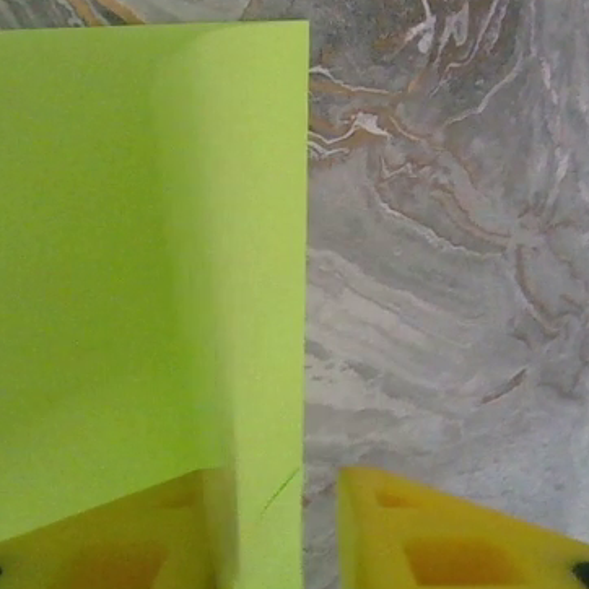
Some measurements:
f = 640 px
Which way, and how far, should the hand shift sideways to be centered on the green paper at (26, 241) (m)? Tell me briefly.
Estimate: 0.037 meters left.
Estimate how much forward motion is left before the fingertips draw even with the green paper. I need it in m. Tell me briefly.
Roughly 0.015 meters ahead of the tips.
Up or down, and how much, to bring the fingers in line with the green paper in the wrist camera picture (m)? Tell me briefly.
Shift 0.035 meters up to line up.
